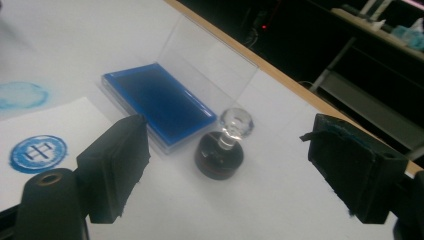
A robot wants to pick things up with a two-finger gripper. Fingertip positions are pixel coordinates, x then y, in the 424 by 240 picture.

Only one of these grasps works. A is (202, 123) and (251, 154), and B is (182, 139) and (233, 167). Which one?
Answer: A

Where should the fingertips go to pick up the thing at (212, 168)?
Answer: [[203, 125], [250, 153]]

